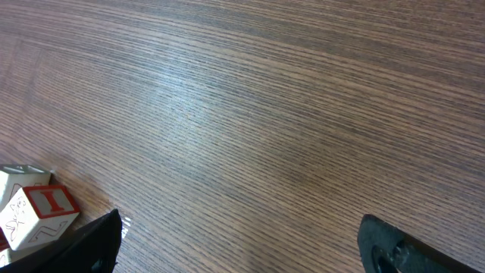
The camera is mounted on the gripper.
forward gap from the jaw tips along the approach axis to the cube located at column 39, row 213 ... 5.1 centimetres
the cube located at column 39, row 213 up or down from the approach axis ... down
